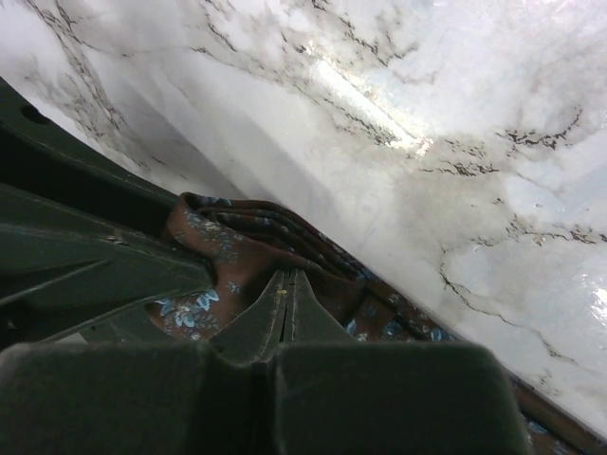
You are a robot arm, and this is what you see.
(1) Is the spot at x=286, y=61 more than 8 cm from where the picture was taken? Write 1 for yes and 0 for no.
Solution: 1
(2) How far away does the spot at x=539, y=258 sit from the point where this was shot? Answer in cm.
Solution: 12.4 cm
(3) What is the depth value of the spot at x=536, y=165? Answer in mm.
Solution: 114 mm
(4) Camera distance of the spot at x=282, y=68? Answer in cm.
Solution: 14.5 cm
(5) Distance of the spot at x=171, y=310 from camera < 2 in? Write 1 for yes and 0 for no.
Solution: 0
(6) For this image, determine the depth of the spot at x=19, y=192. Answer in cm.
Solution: 11.4 cm
